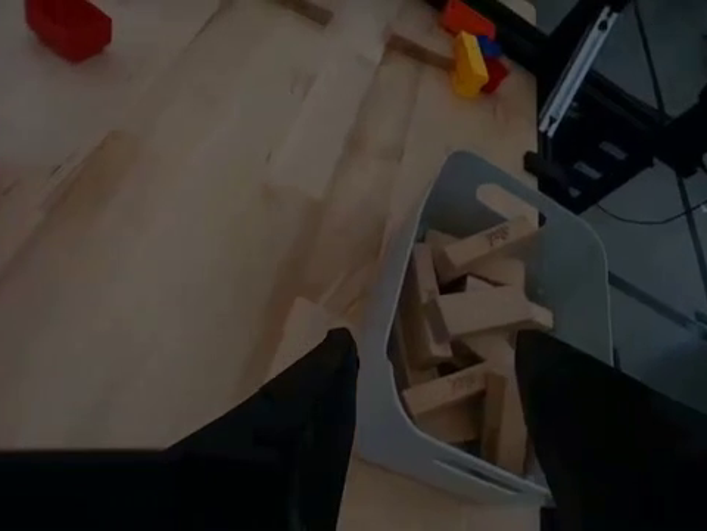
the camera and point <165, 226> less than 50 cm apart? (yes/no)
Yes

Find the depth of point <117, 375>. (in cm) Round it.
Depth: 24 cm.

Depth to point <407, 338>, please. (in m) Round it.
The depth is 0.29 m.

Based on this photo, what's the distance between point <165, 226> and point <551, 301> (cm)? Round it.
~27 cm

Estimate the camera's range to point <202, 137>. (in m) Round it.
Its depth is about 0.33 m.

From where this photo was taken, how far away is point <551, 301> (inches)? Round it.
Approximately 13 in.

